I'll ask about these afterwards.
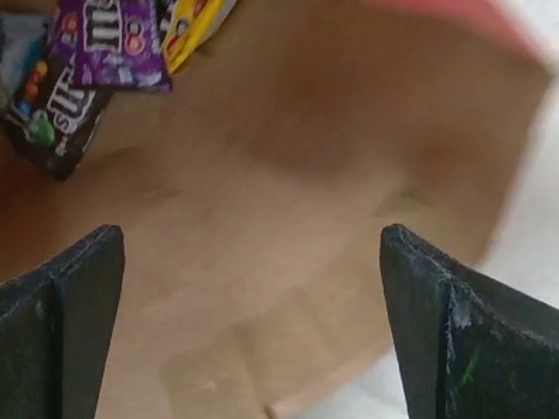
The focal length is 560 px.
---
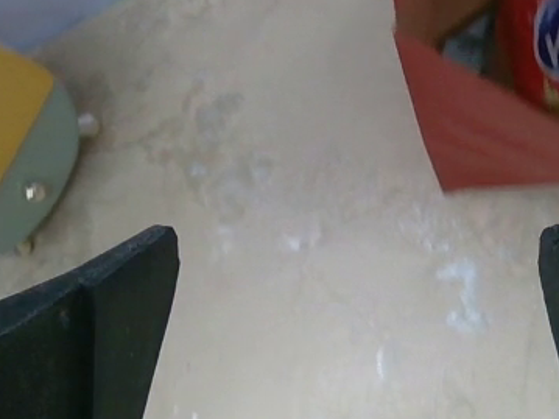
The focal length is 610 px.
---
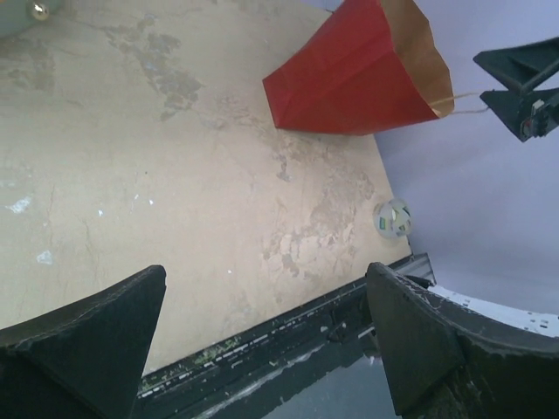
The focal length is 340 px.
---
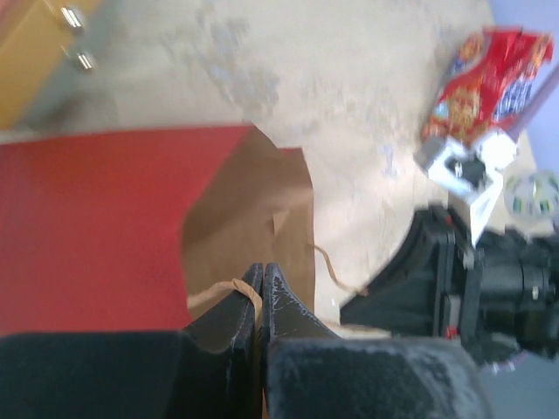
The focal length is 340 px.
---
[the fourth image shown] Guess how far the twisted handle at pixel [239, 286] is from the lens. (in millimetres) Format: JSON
{"answer_mm": 111}
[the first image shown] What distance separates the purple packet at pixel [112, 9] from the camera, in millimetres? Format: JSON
{"answer_mm": 315}
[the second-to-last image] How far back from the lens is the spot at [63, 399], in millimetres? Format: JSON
{"answer_mm": 78}
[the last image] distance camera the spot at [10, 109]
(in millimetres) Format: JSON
{"answer_mm": 276}
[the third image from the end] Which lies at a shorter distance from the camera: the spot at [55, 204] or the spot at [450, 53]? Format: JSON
{"answer": "spot at [450, 53]"}
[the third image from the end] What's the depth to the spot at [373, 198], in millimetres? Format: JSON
{"answer_mm": 537}
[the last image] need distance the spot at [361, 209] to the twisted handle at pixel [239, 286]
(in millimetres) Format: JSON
{"answer_mm": 445}
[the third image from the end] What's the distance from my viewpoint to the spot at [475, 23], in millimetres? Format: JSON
{"answer_mm": 480}
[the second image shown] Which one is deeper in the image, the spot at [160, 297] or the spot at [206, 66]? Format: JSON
{"answer": "spot at [206, 66]"}
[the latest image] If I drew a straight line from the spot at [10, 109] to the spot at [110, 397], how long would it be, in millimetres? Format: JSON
{"answer_mm": 338}
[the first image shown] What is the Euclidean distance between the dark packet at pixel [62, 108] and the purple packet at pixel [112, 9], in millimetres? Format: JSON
{"answer_mm": 75}
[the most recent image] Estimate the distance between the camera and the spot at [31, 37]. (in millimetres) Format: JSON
{"answer_mm": 255}
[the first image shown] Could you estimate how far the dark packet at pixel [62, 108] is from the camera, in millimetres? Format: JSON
{"answer_mm": 348}
